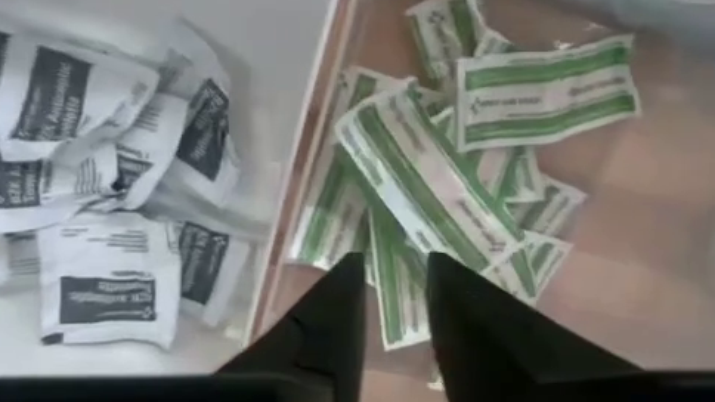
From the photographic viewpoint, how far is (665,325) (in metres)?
0.24

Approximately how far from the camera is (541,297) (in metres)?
0.23

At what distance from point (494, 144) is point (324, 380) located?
141 mm

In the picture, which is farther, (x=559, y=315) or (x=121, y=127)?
(x=559, y=315)

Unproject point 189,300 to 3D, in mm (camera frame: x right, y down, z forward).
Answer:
(-70, 41, 200)

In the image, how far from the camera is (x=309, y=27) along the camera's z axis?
0.17 m

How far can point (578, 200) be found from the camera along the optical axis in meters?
0.20

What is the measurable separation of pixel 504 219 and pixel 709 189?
10.8 centimetres

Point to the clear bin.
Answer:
[643, 188]

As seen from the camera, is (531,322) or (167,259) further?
(167,259)

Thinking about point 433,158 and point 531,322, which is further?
point 433,158

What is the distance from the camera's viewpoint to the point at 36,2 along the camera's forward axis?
6.46 inches

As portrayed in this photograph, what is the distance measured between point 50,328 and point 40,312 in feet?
0.04

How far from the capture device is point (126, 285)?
0.19m

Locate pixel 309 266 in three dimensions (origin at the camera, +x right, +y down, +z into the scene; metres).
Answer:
(-0.021, 0.028, 0.208)

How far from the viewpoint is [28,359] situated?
193 millimetres

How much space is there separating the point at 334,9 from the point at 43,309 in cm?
15.9

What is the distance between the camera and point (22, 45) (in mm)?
164
